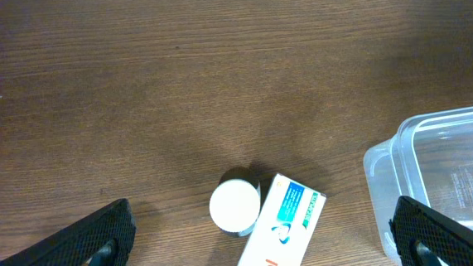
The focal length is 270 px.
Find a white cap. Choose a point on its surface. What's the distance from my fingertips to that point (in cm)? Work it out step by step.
Where the fingertips would meet: at (263, 212), depth: about 9.5 cm
White cap: at (234, 200), depth: about 15.8 cm
Ahead = object depth - fingertip depth = 15.8 - 9.5 = 6.3 cm
Right of the fingertips: about -1.7 cm
Down from the fingertips: about 1.5 cm
Straight-line distance = sqrt(ahead^2 + right^2 + down^2) = sqrt(6.3^2 + (-1.7)^2 + 1.5^2) = 6.7 cm
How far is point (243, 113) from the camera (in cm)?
29.0
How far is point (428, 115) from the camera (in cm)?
18.7
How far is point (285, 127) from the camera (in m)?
0.288
